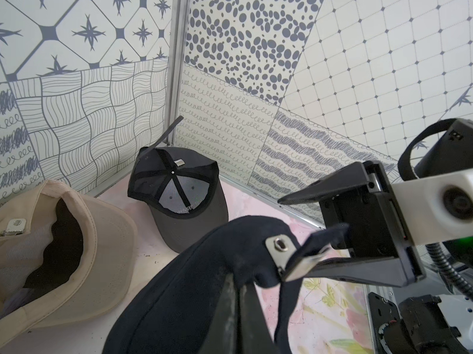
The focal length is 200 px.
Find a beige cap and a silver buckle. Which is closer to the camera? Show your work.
Beige cap: at (36, 251), depth ≈ 35.6 cm
Silver buckle: at (280, 245), depth ≈ 10.1 cm
Compare the depths: 10.1 < 35.6
Closer to the camera: silver buckle
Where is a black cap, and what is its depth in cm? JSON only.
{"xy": [180, 196], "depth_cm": 56.2}
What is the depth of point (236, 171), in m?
0.749
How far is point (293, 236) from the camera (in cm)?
10.6
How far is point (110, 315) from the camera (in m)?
0.336
